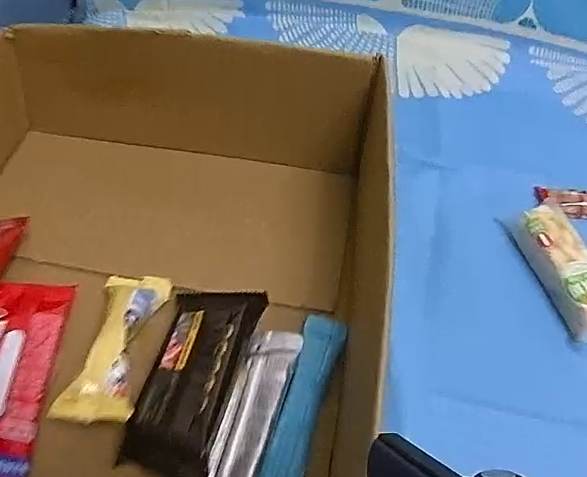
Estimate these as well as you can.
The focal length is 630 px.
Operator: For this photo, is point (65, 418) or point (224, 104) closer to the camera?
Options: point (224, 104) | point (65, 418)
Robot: point (65, 418)
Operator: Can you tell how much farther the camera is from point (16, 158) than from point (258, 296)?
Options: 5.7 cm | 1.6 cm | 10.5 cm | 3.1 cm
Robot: 10.5 cm
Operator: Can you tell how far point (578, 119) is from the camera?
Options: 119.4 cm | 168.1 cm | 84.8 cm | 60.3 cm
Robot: 60.3 cm
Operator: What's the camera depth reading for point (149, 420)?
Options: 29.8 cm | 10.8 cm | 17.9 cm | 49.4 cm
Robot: 29.8 cm
